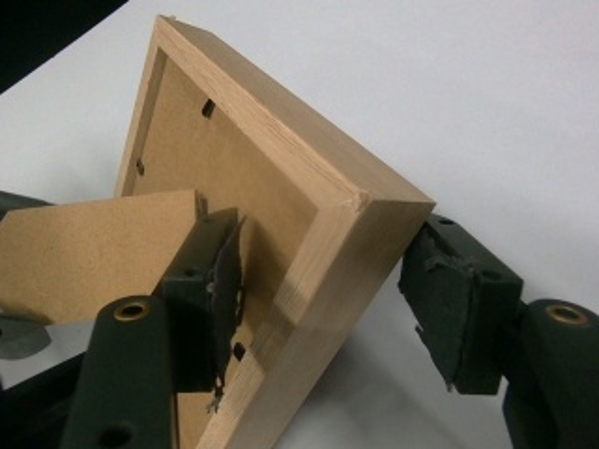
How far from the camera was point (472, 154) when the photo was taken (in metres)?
0.191

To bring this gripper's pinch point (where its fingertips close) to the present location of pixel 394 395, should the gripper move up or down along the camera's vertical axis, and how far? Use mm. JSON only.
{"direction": "down", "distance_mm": 54}

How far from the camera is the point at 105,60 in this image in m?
0.366

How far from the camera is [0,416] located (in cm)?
5.2

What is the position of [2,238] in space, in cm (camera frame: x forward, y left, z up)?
(13.4, 10.1, -0.5)

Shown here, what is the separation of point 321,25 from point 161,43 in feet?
0.619

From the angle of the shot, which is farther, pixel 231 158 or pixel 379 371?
pixel 379 371

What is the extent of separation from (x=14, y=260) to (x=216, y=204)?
7.7 cm

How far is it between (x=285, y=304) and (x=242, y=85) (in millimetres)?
50

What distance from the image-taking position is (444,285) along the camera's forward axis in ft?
0.258

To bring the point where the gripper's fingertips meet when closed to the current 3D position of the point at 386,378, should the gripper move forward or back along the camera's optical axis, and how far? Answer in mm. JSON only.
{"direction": "forward", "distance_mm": 35}

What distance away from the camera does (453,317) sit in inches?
2.97

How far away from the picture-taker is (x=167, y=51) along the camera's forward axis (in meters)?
0.125

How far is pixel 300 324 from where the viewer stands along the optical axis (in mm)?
76

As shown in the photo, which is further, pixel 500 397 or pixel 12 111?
pixel 12 111

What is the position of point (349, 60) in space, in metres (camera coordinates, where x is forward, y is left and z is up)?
(0.257, -0.031, 0.103)

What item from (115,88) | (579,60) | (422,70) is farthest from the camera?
(115,88)

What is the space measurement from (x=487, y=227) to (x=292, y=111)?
0.368 feet

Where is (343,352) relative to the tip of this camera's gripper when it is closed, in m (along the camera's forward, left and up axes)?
(0.045, -0.013, -0.043)

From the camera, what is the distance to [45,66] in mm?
402

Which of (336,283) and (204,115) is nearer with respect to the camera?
(336,283)

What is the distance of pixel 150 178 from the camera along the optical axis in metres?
0.158

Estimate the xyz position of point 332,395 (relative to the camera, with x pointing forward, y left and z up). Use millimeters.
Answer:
(150, -12, -63)

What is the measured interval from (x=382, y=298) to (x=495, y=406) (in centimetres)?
5.2

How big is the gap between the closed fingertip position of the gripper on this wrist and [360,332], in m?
0.063

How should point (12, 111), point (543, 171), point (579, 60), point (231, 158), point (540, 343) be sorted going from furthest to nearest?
point (12, 111), point (579, 60), point (543, 171), point (231, 158), point (540, 343)
